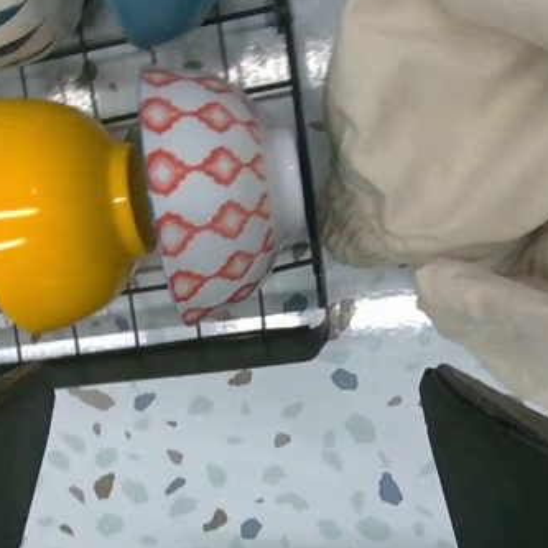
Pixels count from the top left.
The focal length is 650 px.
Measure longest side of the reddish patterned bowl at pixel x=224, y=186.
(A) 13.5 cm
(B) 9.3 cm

B

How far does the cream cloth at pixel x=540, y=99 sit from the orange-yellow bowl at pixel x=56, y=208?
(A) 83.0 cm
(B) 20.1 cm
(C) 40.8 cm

B

